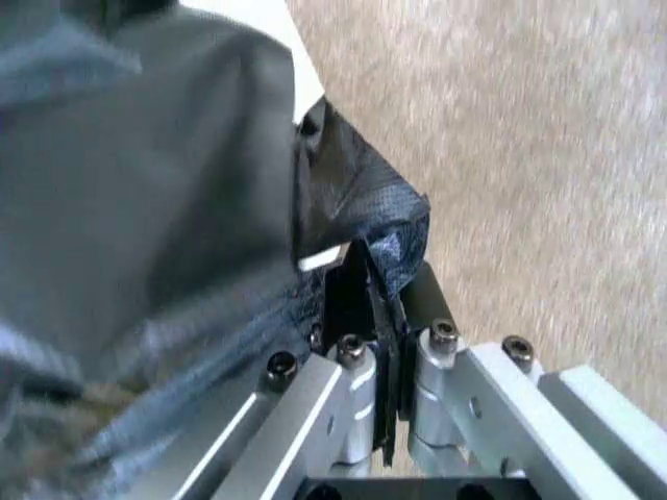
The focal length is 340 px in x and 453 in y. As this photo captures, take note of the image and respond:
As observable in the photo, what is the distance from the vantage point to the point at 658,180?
0.898 feet

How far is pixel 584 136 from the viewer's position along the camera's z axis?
294mm

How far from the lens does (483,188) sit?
31.9 centimetres

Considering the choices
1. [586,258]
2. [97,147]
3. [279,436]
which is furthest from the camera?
[586,258]

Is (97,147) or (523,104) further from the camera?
(523,104)

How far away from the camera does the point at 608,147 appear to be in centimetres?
28.7

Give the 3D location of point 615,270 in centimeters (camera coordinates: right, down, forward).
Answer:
(23.7, 1.1, 27.7)

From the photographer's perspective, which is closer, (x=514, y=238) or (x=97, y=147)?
(x=97, y=147)

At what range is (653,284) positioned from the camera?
268mm

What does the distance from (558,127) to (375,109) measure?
171 mm

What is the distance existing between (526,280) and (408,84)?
18.6 centimetres

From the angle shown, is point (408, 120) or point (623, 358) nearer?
point (623, 358)

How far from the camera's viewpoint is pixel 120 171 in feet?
0.713

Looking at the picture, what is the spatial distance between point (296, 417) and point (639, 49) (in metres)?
0.382

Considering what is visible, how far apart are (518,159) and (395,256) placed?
0.257 m

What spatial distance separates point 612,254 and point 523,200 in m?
0.075

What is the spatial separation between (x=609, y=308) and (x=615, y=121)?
4.78 inches

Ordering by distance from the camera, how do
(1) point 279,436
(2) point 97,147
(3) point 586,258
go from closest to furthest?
(1) point 279,436, (2) point 97,147, (3) point 586,258

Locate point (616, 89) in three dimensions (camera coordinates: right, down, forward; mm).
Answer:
(249, -106, 290)

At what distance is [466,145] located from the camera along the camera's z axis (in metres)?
0.329

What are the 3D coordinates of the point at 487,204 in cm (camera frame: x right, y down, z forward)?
(14.7, -3.3, 31.6)

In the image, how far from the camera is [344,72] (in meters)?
0.378

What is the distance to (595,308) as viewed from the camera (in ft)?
0.916
